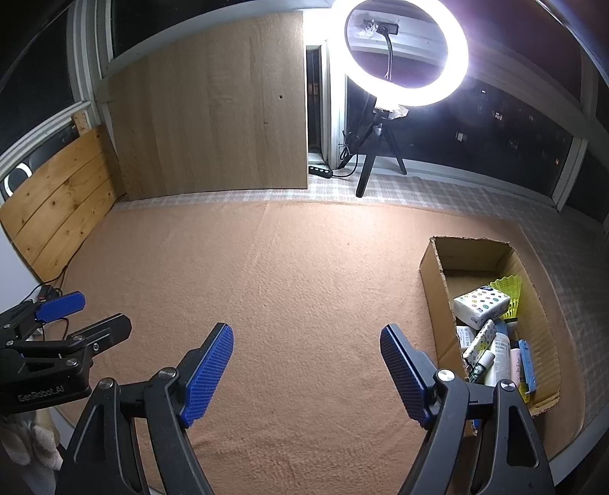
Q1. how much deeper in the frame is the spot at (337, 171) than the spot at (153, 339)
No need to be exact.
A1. 11 inches

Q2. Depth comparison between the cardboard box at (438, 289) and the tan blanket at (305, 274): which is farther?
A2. the tan blanket

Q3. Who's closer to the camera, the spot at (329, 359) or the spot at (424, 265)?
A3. the spot at (329, 359)

